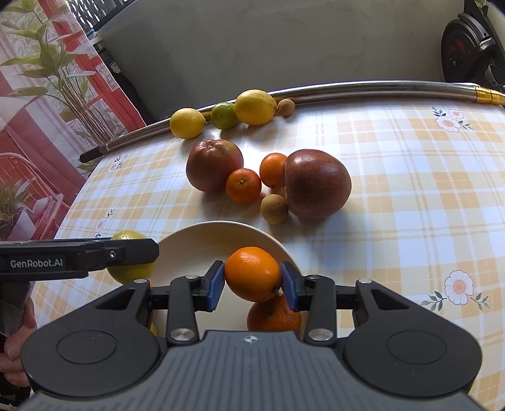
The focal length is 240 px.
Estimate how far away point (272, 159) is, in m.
0.245
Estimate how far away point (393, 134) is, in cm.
24.8
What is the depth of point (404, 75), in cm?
99.0
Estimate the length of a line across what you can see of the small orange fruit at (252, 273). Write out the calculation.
Real size ≈ 3.2 cm
Edge pixels: (252, 246), (252, 301)
Apparent size = 301 − 246 = 55 px
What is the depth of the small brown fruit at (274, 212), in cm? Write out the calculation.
Real size ≈ 2.9 cm
Edge pixels: (268, 194), (279, 223)
Apparent size = √((279 − 268)² + (223 − 194)²) = 31 px
Depth = focal length × real size ÷ apparent size = 240 × 2.9 ÷ 31 = 22.5 cm
